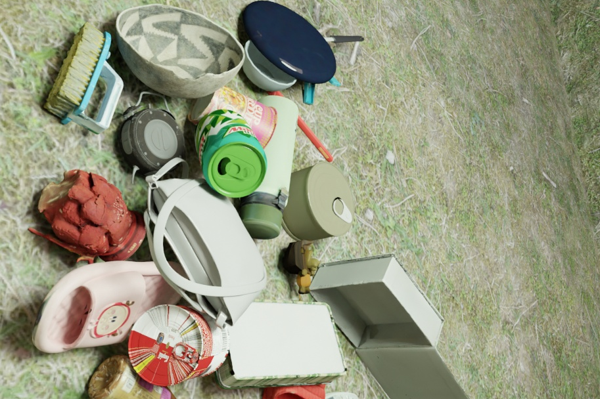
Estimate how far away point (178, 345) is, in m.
0.667
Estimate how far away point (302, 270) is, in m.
0.933
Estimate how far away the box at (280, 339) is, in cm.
84.5
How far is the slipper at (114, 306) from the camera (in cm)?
68.1
